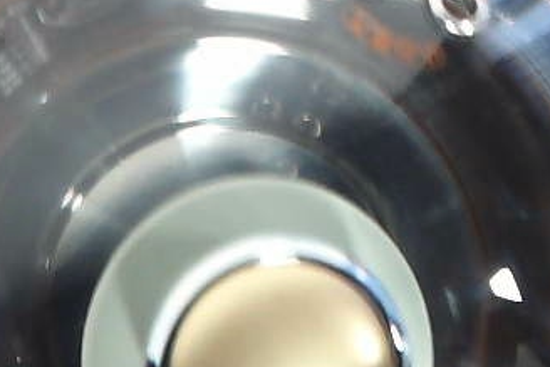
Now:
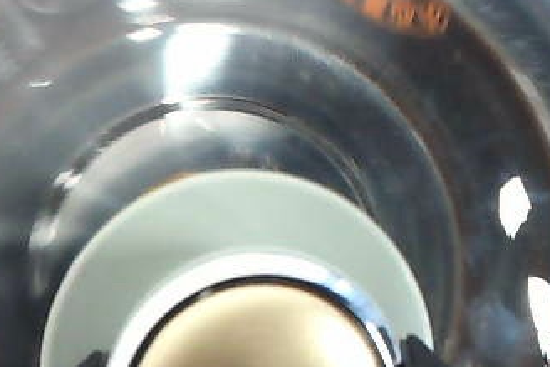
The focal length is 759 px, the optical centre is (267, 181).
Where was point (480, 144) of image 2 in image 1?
[507, 178]
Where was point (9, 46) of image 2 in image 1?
[7, 58]
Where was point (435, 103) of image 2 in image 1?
[460, 131]
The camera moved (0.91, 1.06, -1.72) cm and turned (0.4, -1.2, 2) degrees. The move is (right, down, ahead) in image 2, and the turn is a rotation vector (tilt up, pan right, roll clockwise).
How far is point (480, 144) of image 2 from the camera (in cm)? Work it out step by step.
Same point in image 1: (507, 178)
Lens distortion: small
With the camera's turn undone = (507, 178) rotated by (-0.4, 1.2, -2) degrees = (524, 175)
Parallax in x = 524 − 480 = 44 px
Pixels from centre = 524 − 267 = 257 px
Depth = (focal length × move right − pixels from centre × move ahead) ÷ parallax = (759 × 0.91 − 257 × (-1.72)) ÷ 44 = (690.69 − (-442.04)) ÷ 44 = 1132.73 ÷ 44 = 25.7 cm
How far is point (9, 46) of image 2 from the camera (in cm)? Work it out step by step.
Same point in image 1: (7, 58)
Lens distortion: small
With the camera's turn undone = (7, 58) rotated by (-0.4, 1.2, -2) degrees = (21, 73)
Parallax in y = 73 − 46 = 27 px
Pixels from centre = 73 − 181 = -108 px
Depth = (focal length × move down − pixels from centre × move ahead) ÷ parallax = (759 × 1.06 − (-108) × (-1.72)) ÷ 27 = (804.54 − 185.76) ÷ 27 = 618.78 ÷ 27 = 22.9 cm
